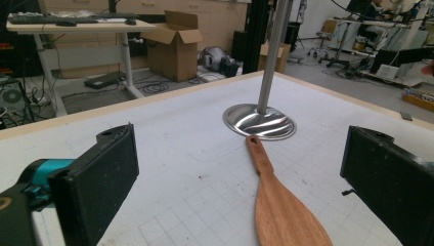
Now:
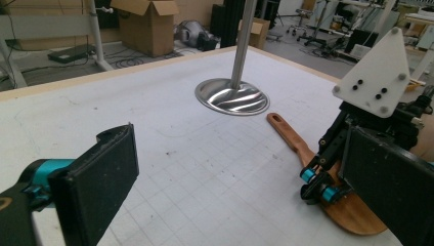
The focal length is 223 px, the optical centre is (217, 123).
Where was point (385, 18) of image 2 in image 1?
[412, 38]
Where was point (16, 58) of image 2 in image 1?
[58, 86]
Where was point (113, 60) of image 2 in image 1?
[140, 86]
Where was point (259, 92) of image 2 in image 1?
[285, 117]
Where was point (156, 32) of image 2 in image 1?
[181, 58]
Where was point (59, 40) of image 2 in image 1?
[95, 68]
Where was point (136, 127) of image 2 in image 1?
[170, 151]
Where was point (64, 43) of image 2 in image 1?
[99, 71]
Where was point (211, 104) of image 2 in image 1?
[238, 128]
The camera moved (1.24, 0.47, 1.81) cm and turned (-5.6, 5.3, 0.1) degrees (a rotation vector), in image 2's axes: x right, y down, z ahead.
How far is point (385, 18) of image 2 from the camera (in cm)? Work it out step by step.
In image 1: (412, 38)
Lens distortion: small
With the camera's turn undone = (412, 38) rotated by (5.6, -5.3, -0.1) degrees = (385, 19)
Shift in y = 19 - 18 = 1 px, too small to triangulate
Estimated depth ≈ 290.7 cm
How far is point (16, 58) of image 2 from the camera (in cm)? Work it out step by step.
In image 1: (58, 86)
Lens distortion: small
With the camera's turn undone = (58, 86) rotated by (5.6, -5.3, -0.1) degrees = (20, 60)
Shift in x = 20 - 16 = 4 px, too small to triangulate
Estimated depth ≈ 185.6 cm
